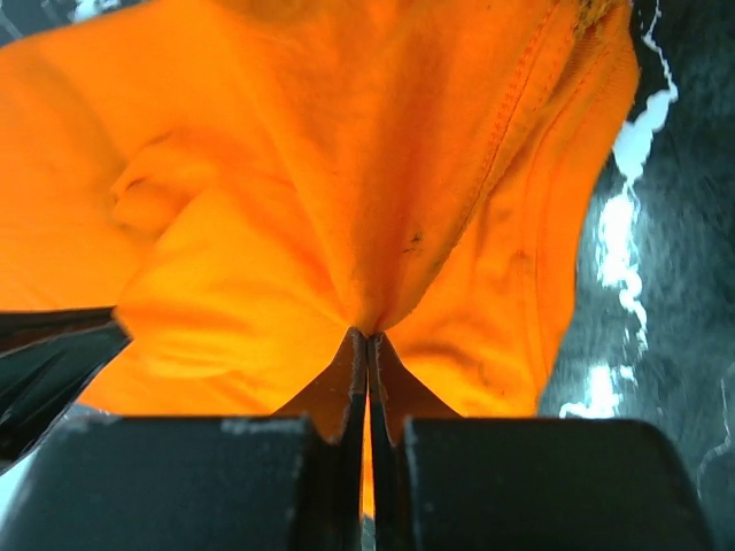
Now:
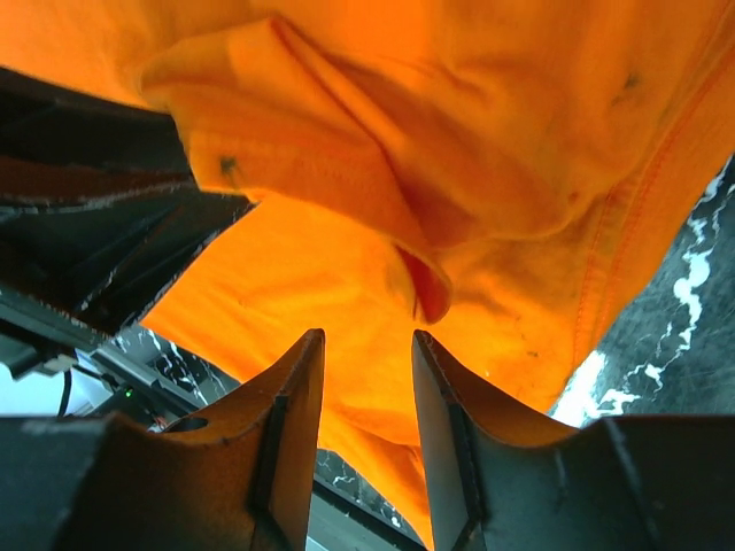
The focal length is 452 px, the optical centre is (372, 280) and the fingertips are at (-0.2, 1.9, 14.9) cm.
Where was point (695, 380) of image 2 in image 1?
[661, 372]
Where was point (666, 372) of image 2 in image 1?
[637, 370]
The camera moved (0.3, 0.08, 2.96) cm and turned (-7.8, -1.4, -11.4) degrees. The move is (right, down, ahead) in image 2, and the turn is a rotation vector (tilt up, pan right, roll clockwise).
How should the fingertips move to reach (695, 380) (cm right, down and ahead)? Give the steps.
In image 1: (661, 372)
Lens distortion: small
Without the rotation = (661, 372) rotated by (7.8, 1.4, 11.4) degrees = (651, 366)
Disparity in x = 651 - 695 = -44 px
Pixels from centre = 651 - 372 = 279 px
Depth = (focal length * move right - pixels from centre * move ahead) / disparity = (452 * 0.3 - 279 * 2.96) / (-44) = (135.6 - 825.84) / (-44) = -690.24 / (-44) = 15.7 cm
Right of the camera: about 11.4 cm
Down from the camera: about 3.5 cm
Offset = (right, down, depth) - fingertips = (11.4, 3.5, 15.7) - (-0.2, 1.9, 14.9) = (11.6, 1.6, 0.8) cm
Would the fingertips close on that exact spot? no
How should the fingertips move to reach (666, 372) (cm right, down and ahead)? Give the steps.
In image 1: (637, 370)
Lens distortion: small
Without the rotation = (637, 370) rotated by (7.8, 1.4, 11.4) degrees = (628, 359)
Disparity in x = 628 - 666 = -38 px
Pixels from centre = 628 - 372 = 256 px
Depth = (focal length * move right - pixels from centre * move ahead) / disparity = (452 * 0.3 - 256 * 2.96) / (-38) = (135.6 - 757.76) / (-38) = -622.16 / (-38) = 16.4 cm
Right of the camera: about 10.9 cm
Down from the camera: about 3.4 cm
Offset = (right, down, depth) - fingertips = (10.9, 3.4, 16.4) - (-0.2, 1.9, 14.9) = (11.1, 1.5, 1.5) cm
Would the fingertips close on that exact spot? no
